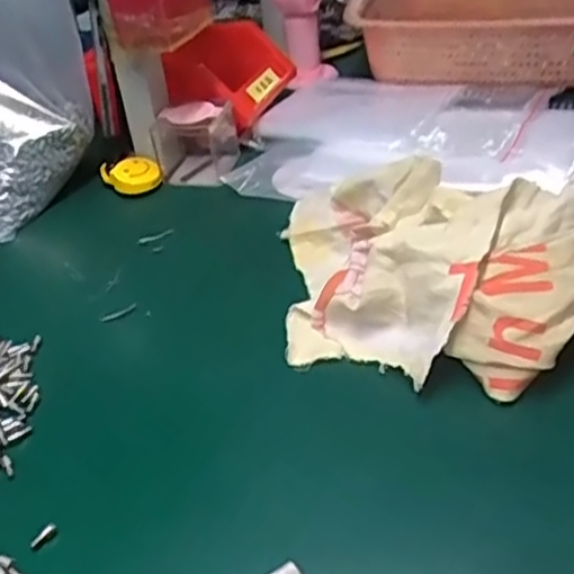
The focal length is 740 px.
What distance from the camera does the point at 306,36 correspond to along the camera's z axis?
0.793 m

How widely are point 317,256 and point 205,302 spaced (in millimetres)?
86

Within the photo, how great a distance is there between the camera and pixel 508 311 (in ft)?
1.276

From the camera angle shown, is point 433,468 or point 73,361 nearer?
point 433,468

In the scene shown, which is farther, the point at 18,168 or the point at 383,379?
the point at 18,168

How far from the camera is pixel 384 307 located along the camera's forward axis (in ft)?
1.412

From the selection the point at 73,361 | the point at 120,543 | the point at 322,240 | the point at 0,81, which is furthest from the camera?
the point at 0,81

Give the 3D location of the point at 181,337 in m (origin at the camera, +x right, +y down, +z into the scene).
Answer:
(-0.068, 0.032, 0.475)

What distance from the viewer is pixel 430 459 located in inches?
15.99

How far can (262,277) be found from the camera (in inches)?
19.73

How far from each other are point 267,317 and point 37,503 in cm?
17.4

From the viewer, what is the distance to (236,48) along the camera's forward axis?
2.386 feet

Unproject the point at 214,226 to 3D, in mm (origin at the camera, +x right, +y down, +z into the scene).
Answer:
(-57, -47, 581)

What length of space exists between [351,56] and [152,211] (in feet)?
1.241

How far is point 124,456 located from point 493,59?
0.514 m

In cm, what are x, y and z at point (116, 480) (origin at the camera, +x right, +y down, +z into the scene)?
(-8.9, 10.1, 38.5)

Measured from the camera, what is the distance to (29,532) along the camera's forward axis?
0.357m

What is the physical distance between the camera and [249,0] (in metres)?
0.919

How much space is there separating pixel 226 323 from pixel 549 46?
1.315ft

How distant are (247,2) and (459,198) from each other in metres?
0.587

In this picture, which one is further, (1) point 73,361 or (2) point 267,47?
(2) point 267,47

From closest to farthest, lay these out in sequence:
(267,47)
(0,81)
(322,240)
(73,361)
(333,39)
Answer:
(73,361), (322,240), (0,81), (267,47), (333,39)

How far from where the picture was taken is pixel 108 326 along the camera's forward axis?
0.496 metres
